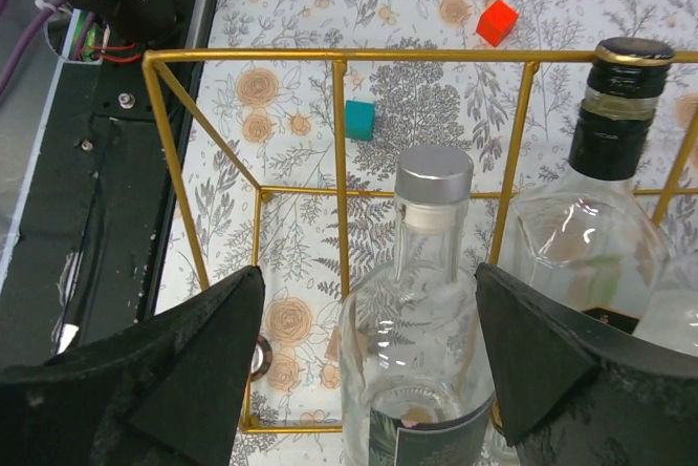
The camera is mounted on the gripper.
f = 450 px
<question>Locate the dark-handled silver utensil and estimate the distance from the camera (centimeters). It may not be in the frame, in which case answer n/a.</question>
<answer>n/a</answer>
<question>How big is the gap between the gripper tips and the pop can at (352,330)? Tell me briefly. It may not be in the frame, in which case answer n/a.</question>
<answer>n/a</answer>
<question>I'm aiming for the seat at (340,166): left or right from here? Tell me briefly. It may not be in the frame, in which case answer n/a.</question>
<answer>n/a</answer>
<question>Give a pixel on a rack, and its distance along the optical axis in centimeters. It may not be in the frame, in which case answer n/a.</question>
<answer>(340,172), 22.7 cm</answer>
